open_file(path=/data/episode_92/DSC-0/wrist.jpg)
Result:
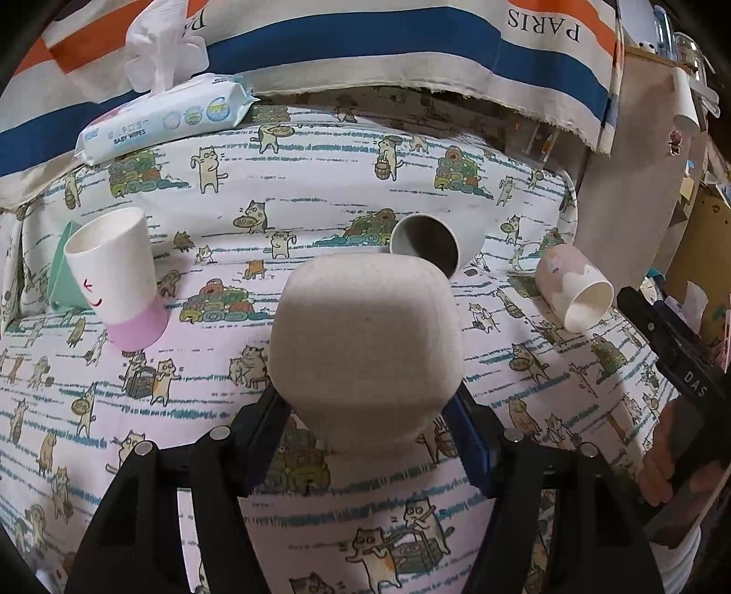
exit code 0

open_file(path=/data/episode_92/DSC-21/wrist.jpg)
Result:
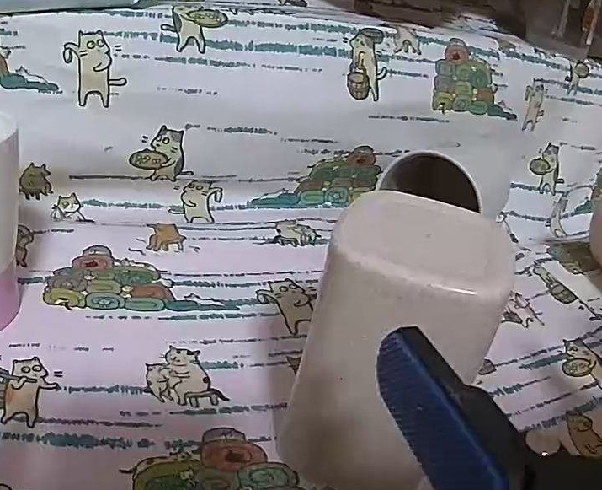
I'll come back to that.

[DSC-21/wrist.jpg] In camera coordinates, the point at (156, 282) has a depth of 298 mm.
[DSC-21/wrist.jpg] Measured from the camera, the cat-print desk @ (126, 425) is 205 mm away.
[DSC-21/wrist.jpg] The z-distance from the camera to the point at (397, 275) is 153 mm.
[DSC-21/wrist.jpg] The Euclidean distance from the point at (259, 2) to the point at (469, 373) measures 348 mm.
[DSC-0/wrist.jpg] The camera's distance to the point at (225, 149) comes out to 228 mm.
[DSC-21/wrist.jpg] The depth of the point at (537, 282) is 361 mm.
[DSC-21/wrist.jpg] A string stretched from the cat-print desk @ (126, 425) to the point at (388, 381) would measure 138 mm.
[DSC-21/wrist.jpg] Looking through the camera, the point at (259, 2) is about 398 mm away.
